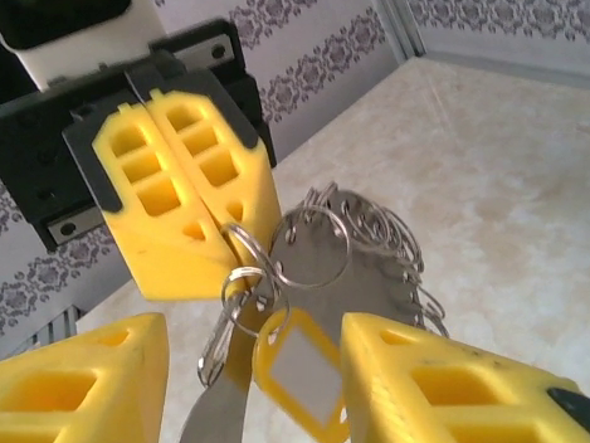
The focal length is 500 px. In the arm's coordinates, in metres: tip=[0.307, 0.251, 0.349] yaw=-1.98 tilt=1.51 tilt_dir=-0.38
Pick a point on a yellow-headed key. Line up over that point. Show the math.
Yellow-headed key: at (297, 371)
Where the gripper would land: below the picture
Gap right in the picture ≈ -0.007 m
Gap up in the picture ≈ 0.017 m
Picture right, in the arm's axes = (cos(yaw), sin(yaw)) = (cos(-1.98), sin(-1.98)) = (-0.398, -0.917)
Picture up, in the arm's axes = (-sin(yaw), cos(yaw)) = (0.917, -0.398)
Move = gap right * picture right + gap up * picture up = -0.007 * (-0.398, -0.917) + 0.017 * (0.917, -0.398) = (0.018, 0.000) m
Goal = tip + move = (0.307, 0.251) + (0.018, 0.000) = (0.325, 0.251) m
Distance to move = sqrt(0.018^2 + 0.000^2) = 0.018 m
Already lined up (within 0.02 m)? 0.018 < 0.02, so yes
